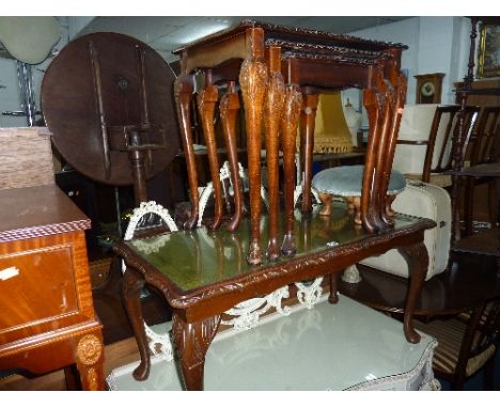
Out of the stool cushion and the round wooden tabletop, the one further from the camera is the round wooden tabletop.
The camera is separated from the surface at x=363, y=284 by 2.5 m.
The distance separating the round wooden tabletop at x=108, y=104 and the surface at x=416, y=251 is roughly 1.4 m.
